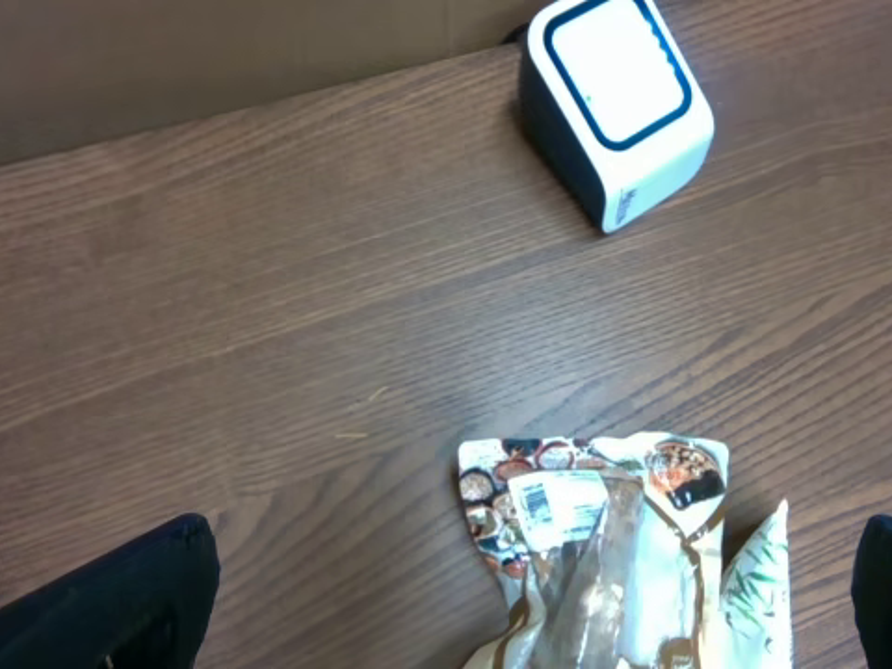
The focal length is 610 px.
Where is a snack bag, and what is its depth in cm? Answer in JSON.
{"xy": [591, 511], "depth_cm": 31.4}
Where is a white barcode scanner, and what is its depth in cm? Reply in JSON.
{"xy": [617, 114], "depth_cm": 35.1}
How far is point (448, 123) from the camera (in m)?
0.420
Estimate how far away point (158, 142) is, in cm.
39.7
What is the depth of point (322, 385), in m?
0.363
